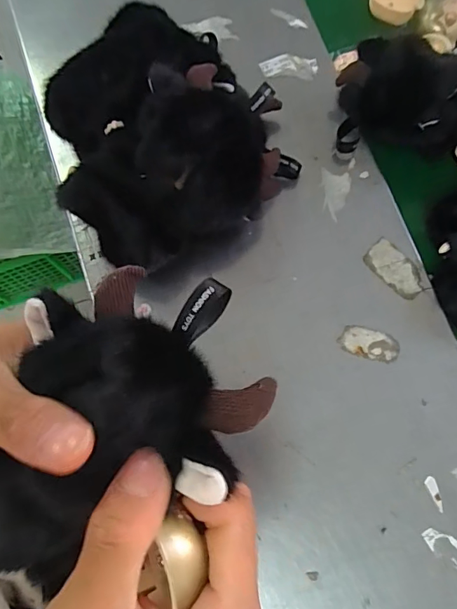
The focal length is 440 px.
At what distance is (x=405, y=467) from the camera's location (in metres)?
0.280

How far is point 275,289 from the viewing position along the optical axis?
0.326 meters

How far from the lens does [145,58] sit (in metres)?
0.306

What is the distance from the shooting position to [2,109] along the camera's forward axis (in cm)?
61.6

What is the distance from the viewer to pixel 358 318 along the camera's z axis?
0.315m

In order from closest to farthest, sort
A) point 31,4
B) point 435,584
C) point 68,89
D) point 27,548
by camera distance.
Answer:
point 27,548
point 435,584
point 68,89
point 31,4

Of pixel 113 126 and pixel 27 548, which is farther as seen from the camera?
pixel 113 126

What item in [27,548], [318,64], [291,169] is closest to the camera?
[27,548]

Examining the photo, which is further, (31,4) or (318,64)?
(31,4)

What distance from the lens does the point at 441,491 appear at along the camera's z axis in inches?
10.74

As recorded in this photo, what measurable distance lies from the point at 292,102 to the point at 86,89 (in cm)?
16.2

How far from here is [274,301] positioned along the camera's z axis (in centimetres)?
32.2

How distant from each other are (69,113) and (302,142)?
0.169 m

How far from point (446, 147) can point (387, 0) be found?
0.167 meters

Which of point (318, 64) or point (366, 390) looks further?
point (318, 64)

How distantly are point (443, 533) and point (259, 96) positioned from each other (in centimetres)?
31.4

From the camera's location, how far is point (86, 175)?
0.294 m

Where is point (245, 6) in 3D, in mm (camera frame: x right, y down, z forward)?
(16, -250, 412)

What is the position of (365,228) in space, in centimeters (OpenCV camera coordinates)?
(10.5, -5.6, 33.7)

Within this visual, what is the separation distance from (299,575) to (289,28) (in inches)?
16.81

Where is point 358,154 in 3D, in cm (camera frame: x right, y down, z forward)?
(10.3, -11.6, 35.9)

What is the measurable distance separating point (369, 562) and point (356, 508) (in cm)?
3.4

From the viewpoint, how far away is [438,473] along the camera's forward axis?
0.277m
